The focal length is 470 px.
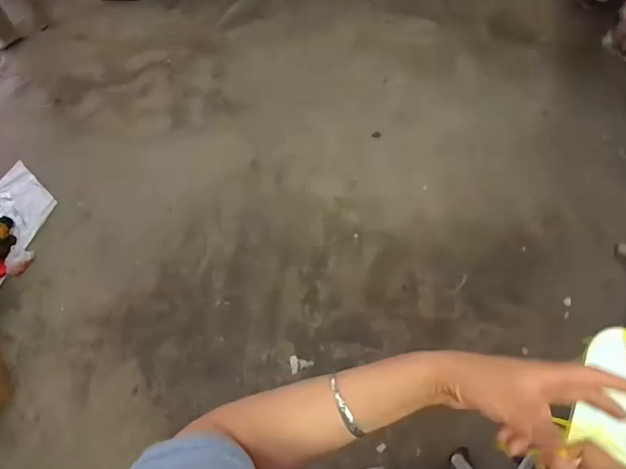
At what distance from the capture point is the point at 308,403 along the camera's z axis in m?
0.366

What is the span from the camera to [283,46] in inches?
90.21

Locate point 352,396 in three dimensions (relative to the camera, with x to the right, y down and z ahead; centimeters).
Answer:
(3.1, 13.1, 36.4)

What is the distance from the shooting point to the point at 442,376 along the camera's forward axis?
35.1 cm

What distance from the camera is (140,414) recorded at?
1498 mm

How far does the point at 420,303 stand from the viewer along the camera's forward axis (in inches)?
62.54

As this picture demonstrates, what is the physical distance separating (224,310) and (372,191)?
0.725m

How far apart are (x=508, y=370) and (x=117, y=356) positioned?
5.329 feet

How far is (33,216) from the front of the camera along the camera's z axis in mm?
1983

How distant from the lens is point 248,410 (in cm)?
36.6

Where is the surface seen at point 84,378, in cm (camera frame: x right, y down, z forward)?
(-88.2, 49.9, 155.6)

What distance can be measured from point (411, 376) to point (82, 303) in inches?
67.08

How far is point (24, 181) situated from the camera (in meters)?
2.116

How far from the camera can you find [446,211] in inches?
69.64

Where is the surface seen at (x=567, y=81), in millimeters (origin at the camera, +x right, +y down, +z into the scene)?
(1310, -877, 2150)
